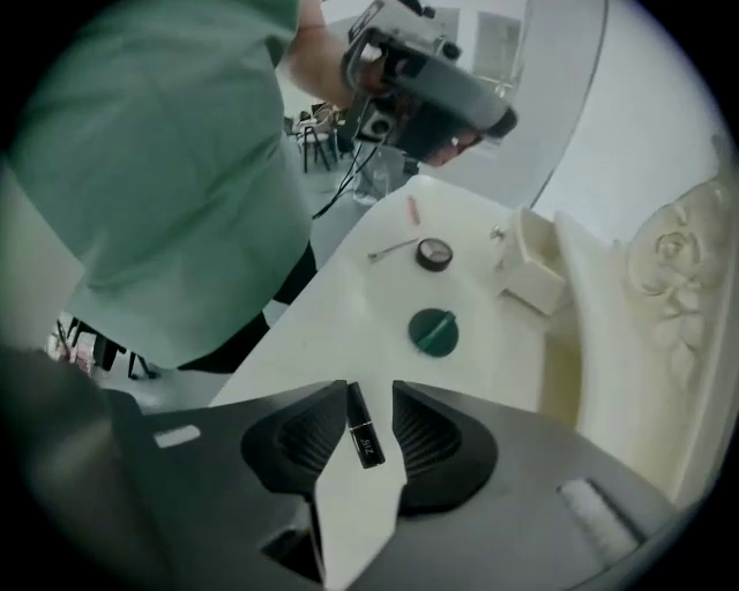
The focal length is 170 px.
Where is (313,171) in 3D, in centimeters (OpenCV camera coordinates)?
(-70.5, -155.1, 187.8)

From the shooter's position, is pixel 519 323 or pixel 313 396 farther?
pixel 519 323

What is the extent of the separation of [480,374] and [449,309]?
87 millimetres

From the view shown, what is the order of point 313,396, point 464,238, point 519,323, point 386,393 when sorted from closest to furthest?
1. point 313,396
2. point 386,393
3. point 519,323
4. point 464,238

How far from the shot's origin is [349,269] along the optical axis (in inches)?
8.95

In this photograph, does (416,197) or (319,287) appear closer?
(319,287)

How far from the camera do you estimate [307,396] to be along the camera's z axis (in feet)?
0.24

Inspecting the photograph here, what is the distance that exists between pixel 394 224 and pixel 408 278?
0.361ft

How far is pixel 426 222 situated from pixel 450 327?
19.6cm

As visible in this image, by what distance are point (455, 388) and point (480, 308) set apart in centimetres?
11.1

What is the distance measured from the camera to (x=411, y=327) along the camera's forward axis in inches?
7.54

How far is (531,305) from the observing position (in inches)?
8.53

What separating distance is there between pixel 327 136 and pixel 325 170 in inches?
16.28

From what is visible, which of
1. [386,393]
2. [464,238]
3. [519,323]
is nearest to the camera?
[386,393]

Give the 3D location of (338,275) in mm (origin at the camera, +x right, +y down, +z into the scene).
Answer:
(-40, -25, 222)

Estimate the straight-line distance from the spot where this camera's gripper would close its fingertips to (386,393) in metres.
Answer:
0.07

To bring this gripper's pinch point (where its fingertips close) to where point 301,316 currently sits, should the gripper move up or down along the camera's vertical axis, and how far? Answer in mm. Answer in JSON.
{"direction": "up", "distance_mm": 27}

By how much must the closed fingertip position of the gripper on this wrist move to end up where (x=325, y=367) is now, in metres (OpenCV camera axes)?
(-0.039, 0.023, 0.062)

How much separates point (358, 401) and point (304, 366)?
6.6 cm

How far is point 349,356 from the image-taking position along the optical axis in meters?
0.18

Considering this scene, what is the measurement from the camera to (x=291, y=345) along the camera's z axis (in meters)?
0.18

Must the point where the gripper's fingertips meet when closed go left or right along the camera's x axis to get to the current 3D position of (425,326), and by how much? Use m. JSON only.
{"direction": "right", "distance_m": 0.070}

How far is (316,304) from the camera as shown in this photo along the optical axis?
201 mm

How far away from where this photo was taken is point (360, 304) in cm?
20.5

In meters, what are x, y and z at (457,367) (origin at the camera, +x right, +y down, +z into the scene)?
(0.099, 0.082, 0.175)

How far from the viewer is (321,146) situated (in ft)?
5.67

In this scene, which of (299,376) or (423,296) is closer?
(299,376)
